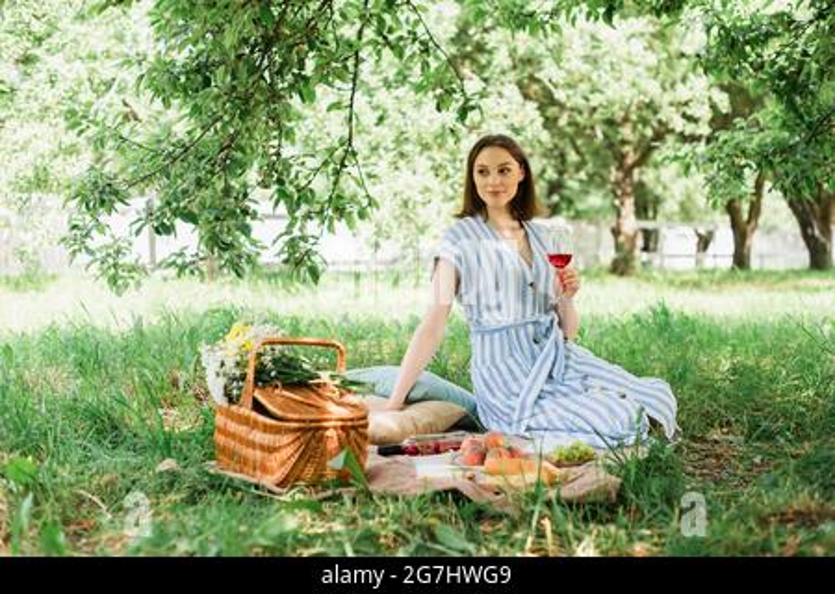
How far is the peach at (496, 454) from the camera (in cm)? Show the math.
Opposite edges: (485, 455), (510, 453)
Real size ≈ 9.7 cm
Size in the image = √((510 − 485)² + (455 − 453)²) = 25 px
Focal length ≈ 1120 px
Depth = focal length × real size ÷ size in the image = 1120 × 9.7 ÷ 25 = 434.6 cm
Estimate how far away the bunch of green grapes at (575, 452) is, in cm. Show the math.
Opposite edges: (551, 461), (594, 448)
Real size ≈ 17.8 cm
Size in the image = √((594 − 551)² + (461 − 448)²) = 45 px
Depth = focal length × real size ÷ size in the image = 1120 × 17.8 ÷ 45 = 443.0 cm
